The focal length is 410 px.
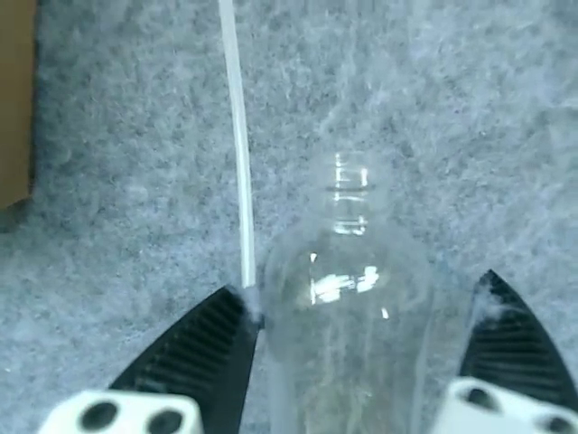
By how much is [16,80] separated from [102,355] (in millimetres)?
93

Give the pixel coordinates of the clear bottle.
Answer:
(349,298)

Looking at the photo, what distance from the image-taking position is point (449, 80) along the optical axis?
0.341ft

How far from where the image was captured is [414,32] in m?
0.101

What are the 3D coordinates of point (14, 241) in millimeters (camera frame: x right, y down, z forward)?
(-88, 8, 132)

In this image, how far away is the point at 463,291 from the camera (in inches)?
4.87

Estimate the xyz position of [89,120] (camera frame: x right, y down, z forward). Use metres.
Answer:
(-0.056, -0.027, 0.116)

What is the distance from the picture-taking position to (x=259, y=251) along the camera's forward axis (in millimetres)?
125

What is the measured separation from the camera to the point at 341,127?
0.362ft

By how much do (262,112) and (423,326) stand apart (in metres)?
0.078

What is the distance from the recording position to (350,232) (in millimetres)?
114

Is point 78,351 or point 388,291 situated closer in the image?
point 388,291

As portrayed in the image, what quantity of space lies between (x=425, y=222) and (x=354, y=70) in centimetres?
4.7

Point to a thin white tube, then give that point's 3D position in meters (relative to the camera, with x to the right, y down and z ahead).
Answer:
[240, 144], at (-0.013, -0.020, 0.114)

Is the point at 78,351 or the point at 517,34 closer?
the point at 517,34

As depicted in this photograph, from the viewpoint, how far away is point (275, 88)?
0.108m

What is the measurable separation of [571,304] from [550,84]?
0.214 feet

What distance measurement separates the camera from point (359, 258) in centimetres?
11.4

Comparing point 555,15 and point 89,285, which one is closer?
point 555,15
